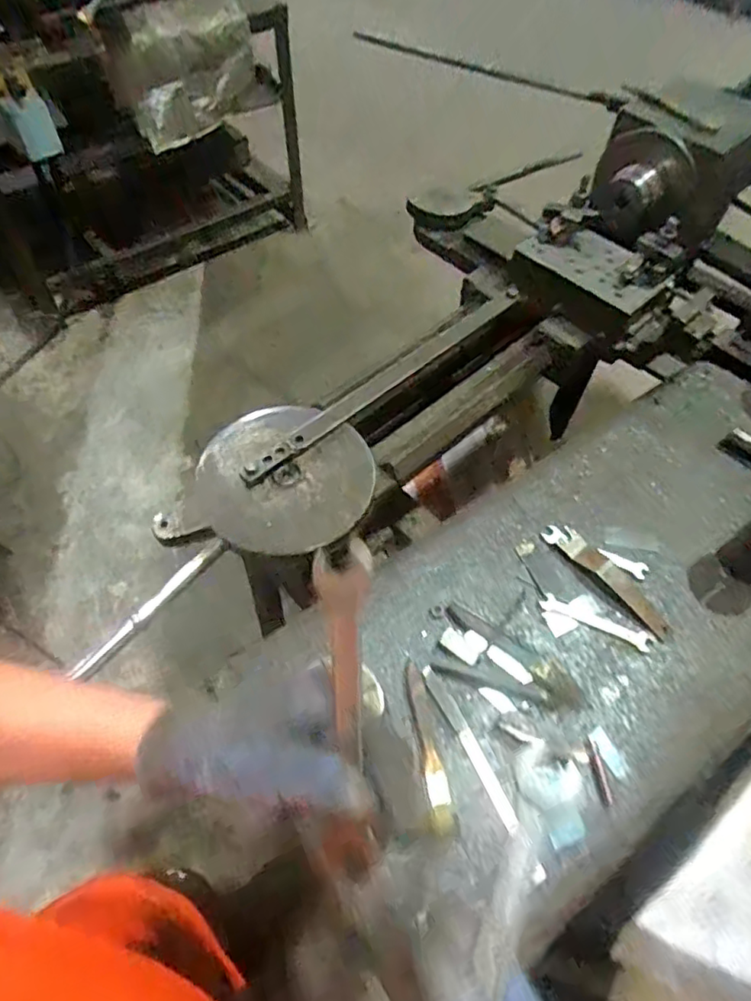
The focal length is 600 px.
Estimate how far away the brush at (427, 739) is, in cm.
52.7
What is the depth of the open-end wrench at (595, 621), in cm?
61.0
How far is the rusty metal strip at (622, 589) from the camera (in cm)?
62.7
